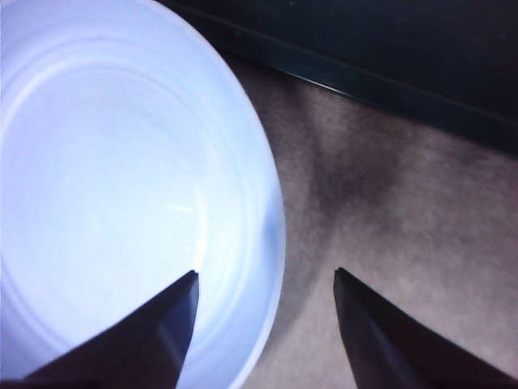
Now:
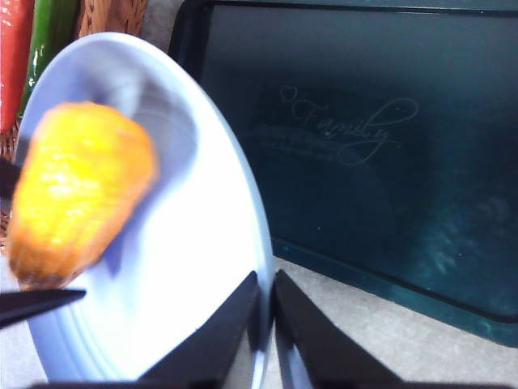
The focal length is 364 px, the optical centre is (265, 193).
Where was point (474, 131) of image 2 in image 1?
out of view
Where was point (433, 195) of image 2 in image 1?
out of view
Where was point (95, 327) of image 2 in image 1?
out of view
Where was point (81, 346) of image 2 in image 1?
out of view
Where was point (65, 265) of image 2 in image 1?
out of view
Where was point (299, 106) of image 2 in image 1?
out of view
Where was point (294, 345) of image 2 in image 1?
on the gripper
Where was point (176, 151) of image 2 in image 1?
out of view
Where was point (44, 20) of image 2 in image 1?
out of view
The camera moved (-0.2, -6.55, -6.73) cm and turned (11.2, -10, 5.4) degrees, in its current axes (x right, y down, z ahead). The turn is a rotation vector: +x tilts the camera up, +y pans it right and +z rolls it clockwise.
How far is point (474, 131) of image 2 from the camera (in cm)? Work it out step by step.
Match in image 1: out of view, so can't triangulate
Estimated depth ≈ 18.3 cm
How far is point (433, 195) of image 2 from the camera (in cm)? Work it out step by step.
Match in image 1: out of view, so can't triangulate
Estimated depth ≈ 19.0 cm
